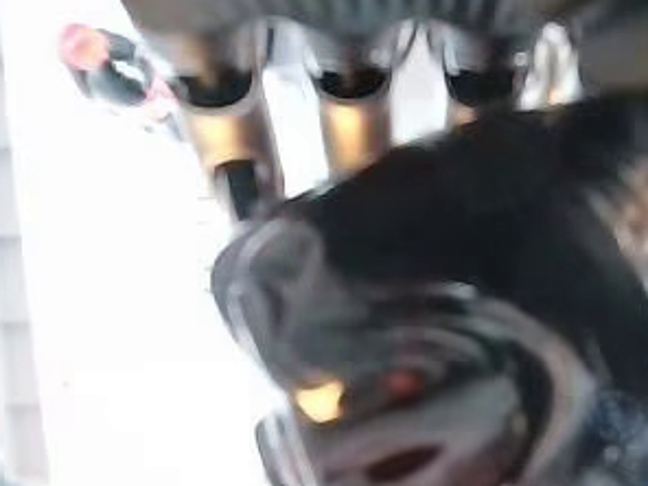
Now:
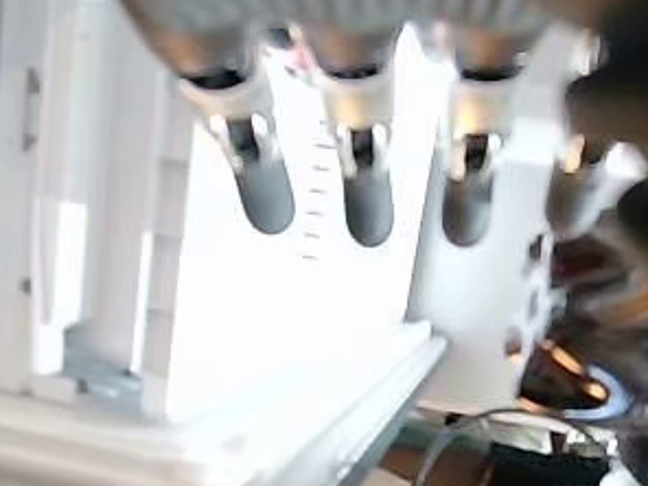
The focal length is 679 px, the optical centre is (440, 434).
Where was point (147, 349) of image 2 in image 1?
[19, 450]
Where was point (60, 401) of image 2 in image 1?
out of view
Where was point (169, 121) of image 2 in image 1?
out of view
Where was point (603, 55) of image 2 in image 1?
on the gripper
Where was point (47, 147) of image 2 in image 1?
out of view
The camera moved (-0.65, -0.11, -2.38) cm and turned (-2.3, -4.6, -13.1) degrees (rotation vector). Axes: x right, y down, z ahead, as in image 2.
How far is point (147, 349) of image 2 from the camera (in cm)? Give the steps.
Same point in image 1: (19, 450)
Lens distortion: small
Without the rotation = (19, 450) rotated by (2.3, 4.6, 13.1) degrees = (100, 337)
Disparity in x = 100 − 147 = -47 px
Pixels from centre = 100 − 440 = -340 px
Depth = (focal length × move right − pixels from centre × move ahead) ÷ disparity = (679 × (-0.65) − (-340) × (-2.38)) ÷ (-47) = (-441.35 − 809.2) ÷ (-47) = -1250.55 ÷ (-47) = 26.6 cm
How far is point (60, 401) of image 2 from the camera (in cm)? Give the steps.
Same point in image 1: out of view, so can't triangulate
Depth by eye ≈ 28.8 cm
